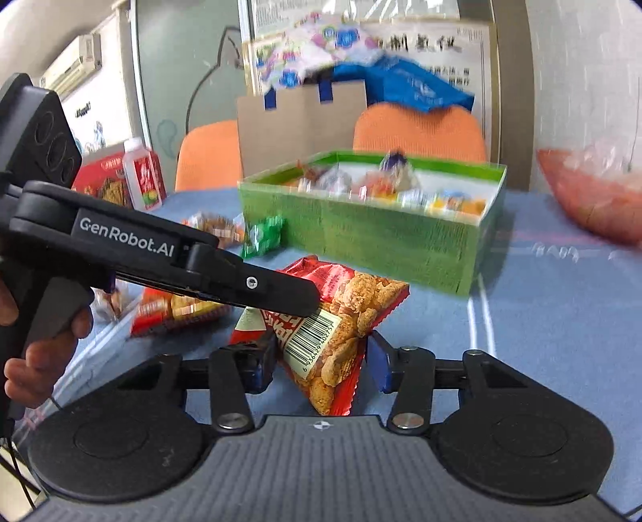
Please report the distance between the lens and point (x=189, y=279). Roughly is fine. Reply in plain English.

Close to 83 mm.

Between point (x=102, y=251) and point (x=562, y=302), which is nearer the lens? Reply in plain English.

Looks like point (x=102, y=251).

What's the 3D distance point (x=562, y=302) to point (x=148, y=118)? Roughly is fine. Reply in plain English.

I'd say 1658 mm.

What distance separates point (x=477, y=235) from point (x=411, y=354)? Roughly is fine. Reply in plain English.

Estimated: 127 mm.

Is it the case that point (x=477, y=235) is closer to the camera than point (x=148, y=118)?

Yep.

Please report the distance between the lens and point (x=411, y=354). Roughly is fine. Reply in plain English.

I'd estimate 89 mm.

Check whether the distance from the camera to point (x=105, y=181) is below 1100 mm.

Yep.

